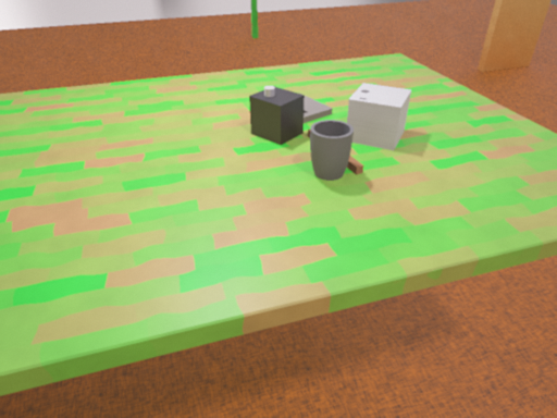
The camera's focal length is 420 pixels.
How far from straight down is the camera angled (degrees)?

54

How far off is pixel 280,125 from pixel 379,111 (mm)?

157

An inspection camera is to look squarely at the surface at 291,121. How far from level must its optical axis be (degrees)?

0

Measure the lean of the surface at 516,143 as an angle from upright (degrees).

90

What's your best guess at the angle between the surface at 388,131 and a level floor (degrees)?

90

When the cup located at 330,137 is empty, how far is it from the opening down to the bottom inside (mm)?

68

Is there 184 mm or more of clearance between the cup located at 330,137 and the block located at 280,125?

Nope.

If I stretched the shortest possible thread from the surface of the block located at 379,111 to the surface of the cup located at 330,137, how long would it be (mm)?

80

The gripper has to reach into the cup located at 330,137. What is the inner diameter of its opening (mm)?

51

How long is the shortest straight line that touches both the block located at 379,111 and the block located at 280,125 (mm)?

76

